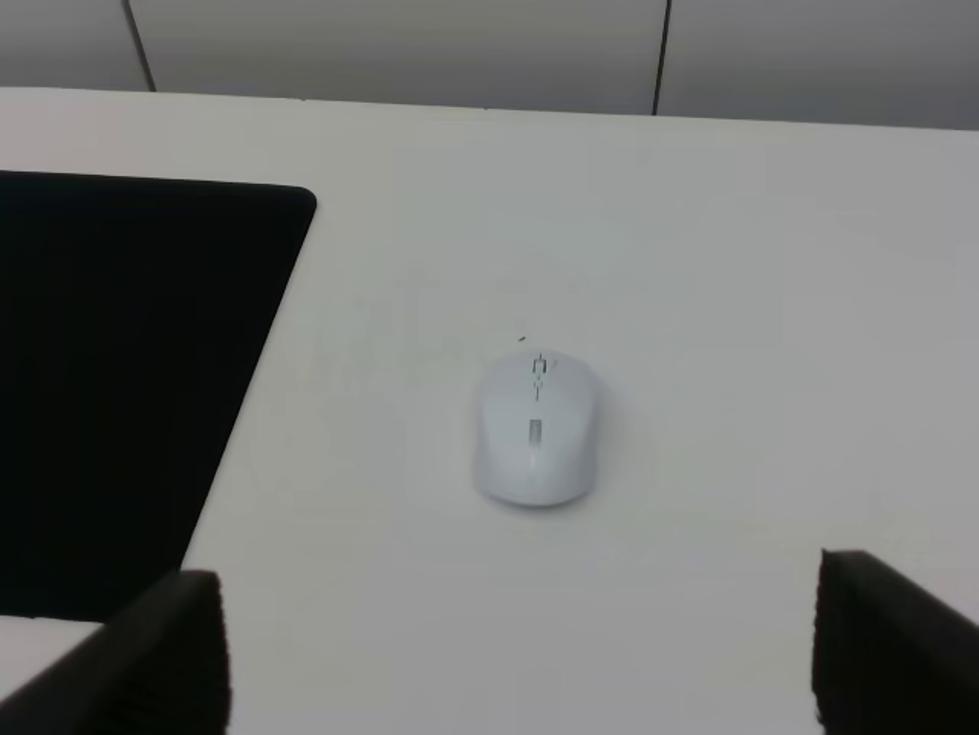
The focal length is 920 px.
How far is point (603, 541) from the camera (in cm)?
42.7
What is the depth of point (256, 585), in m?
0.419
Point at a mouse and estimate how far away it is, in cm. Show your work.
Location: (536, 397)
Edge pixels: (478, 426), (595, 431)
Apparent span = √((595 − 478)² + (431 − 426)²) = 117 px
True span ≈ 5.8 cm
Depth = focal length × true span / apparent span = 920 × 5.8 / 117 = 45.6 cm
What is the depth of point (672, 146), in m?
0.633
